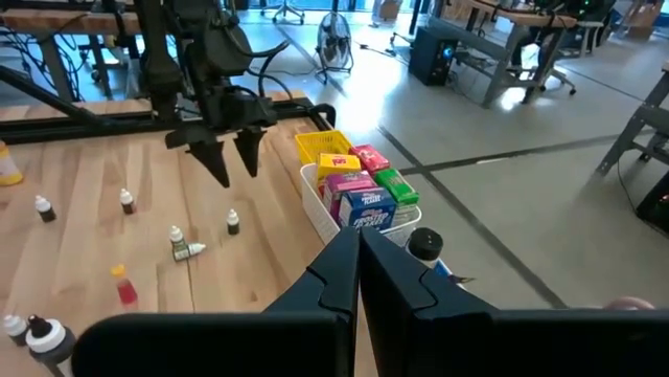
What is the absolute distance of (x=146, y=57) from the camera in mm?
699

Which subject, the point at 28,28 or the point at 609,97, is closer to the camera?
the point at 28,28

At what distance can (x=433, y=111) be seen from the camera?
120.19 inches

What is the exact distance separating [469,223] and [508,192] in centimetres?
49.8

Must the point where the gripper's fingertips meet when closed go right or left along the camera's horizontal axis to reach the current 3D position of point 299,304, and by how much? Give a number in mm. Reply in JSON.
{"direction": "left", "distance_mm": 16}

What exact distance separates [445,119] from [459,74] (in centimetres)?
93.7

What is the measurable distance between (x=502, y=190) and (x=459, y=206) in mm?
406

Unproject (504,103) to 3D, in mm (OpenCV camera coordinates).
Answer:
(1710, -825, 3369)

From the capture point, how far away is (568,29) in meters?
2.84

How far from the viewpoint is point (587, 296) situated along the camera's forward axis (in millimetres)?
1626

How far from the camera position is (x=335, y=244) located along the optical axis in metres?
0.09

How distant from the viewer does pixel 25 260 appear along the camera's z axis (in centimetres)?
49.3

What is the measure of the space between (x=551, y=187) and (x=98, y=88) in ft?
11.41

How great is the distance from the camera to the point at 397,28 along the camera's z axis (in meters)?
4.92

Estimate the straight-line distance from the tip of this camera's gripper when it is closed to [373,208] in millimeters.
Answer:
384

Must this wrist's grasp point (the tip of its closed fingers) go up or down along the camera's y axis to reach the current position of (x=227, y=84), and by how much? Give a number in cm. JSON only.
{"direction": "up", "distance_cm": 16.6}

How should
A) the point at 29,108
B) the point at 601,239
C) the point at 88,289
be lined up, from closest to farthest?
the point at 88,289 → the point at 29,108 → the point at 601,239

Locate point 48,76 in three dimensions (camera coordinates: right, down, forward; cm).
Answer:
(-137.1, -52.6, 162.5)

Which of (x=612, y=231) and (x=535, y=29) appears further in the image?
(x=535, y=29)

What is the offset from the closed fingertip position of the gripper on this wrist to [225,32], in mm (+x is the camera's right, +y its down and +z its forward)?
(-146, -212, 319)

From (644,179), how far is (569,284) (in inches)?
61.21

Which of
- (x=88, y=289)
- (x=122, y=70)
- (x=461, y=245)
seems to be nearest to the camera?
(x=88, y=289)

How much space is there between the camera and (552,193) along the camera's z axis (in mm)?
2277

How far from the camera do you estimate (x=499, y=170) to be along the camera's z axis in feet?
7.95

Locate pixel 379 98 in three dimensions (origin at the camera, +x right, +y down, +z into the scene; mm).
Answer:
(436, -802, 3135)

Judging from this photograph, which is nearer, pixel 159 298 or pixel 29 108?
pixel 159 298

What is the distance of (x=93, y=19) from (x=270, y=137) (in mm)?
1195
